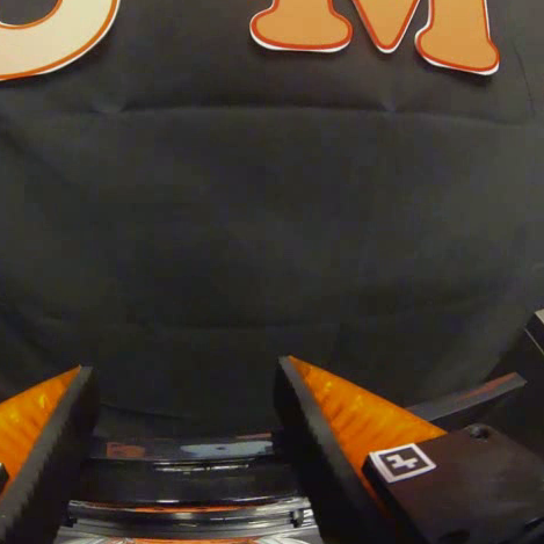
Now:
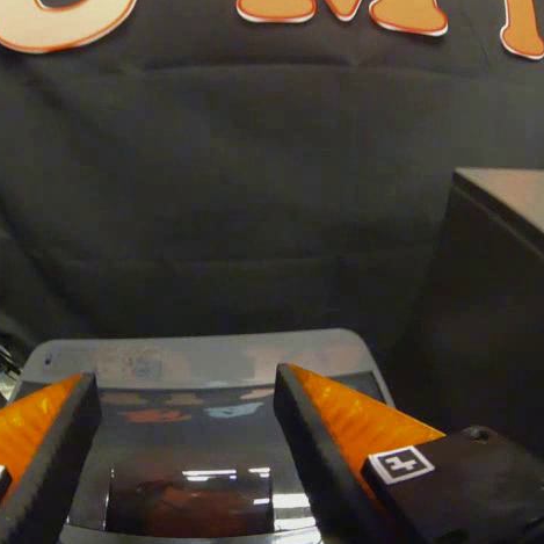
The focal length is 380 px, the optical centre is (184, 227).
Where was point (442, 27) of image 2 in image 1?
[493, 65]
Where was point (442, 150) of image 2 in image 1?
[474, 207]
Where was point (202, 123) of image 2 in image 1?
[197, 178]
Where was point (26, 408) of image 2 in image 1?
on the gripper
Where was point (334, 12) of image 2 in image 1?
[374, 41]
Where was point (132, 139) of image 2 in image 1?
[109, 194]
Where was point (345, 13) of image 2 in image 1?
[386, 43]
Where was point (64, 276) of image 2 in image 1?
[35, 333]
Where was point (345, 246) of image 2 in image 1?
[353, 312]
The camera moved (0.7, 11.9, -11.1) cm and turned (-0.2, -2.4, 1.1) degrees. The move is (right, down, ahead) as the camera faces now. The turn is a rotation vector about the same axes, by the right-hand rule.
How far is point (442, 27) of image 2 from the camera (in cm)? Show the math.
In image 1: (493, 65)
Lens distortion: too large to triangulate
Depth by eye ≈ 44.9 cm
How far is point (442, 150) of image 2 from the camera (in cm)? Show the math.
In image 1: (474, 207)
Lens distortion: too large to triangulate
Depth by eye ≈ 57.2 cm
